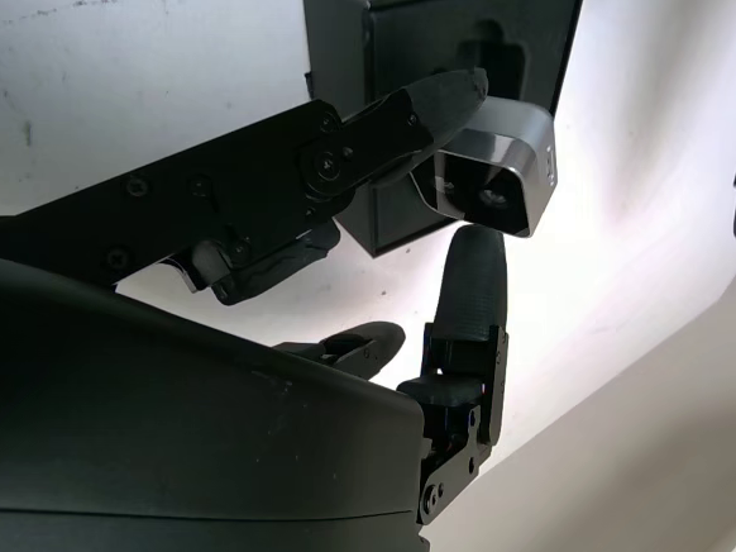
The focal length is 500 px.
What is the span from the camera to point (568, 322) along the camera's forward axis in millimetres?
461

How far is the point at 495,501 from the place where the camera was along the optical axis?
0.74 m

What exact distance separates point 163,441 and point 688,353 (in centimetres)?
115.0

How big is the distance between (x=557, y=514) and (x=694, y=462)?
298 mm

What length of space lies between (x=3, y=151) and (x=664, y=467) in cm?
107.7

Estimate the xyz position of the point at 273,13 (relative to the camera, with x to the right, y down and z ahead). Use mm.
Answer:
(-28, -78, 147)

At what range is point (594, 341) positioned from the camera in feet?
1.81

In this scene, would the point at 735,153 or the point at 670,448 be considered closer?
the point at 735,153

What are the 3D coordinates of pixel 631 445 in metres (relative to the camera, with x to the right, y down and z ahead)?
(0.499, 0.320, 0.919)

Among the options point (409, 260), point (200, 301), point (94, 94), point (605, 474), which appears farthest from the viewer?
point (605, 474)

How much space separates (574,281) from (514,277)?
9.7 centimetres

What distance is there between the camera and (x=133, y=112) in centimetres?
14.3

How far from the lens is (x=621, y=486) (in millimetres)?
885

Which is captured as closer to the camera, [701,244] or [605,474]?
[701,244]

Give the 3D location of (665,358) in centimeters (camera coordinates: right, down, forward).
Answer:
(60.0, 16.7, 97.6)

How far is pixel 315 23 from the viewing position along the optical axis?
148 mm

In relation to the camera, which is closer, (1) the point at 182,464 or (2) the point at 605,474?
(1) the point at 182,464

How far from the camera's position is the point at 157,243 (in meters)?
0.08

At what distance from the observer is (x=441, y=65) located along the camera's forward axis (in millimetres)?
145

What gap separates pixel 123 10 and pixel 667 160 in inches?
14.52

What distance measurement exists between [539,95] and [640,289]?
0.42 m

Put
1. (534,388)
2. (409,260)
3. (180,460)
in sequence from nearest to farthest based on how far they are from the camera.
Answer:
(180,460), (409,260), (534,388)

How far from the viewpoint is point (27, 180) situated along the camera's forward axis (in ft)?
0.46
